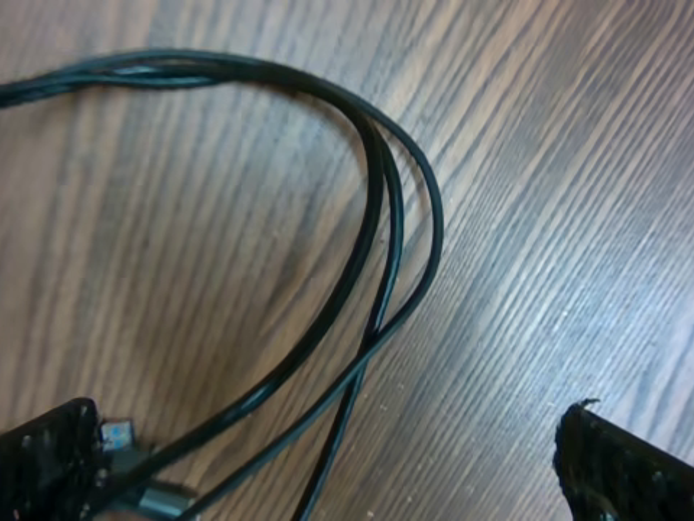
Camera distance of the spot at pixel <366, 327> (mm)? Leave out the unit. 209
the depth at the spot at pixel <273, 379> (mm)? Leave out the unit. 211
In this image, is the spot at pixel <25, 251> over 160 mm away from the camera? Yes.
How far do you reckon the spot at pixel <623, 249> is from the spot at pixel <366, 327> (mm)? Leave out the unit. 118
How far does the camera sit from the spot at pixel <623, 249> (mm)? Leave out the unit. 208
